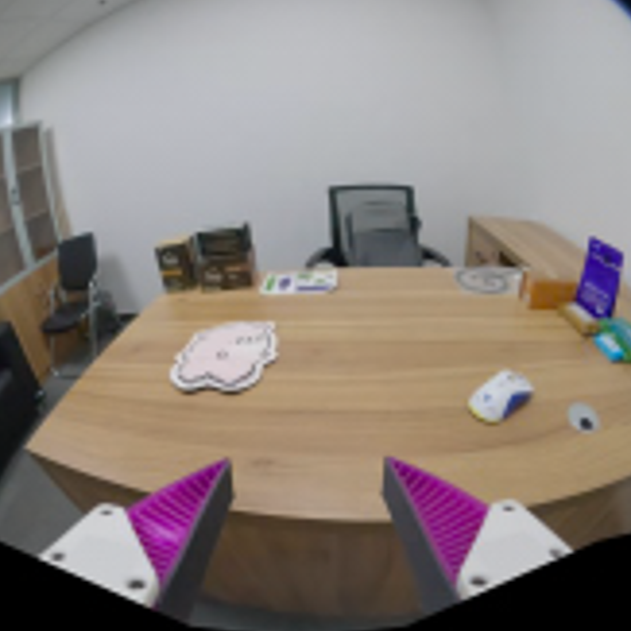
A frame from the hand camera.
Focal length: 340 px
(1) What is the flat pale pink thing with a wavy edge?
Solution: A cloud-shaped mat or pad
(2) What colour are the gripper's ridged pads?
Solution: The gripper's ridged pads are magenta.
(3) Is the surface at x=183, y=210 farther from the camera than the mouse near x=501, y=392, or is it the other way around?
Solution: the surface at x=183, y=210
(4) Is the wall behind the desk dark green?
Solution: No, it's white.
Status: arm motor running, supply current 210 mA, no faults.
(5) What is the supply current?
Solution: The supply current is 210 mA.
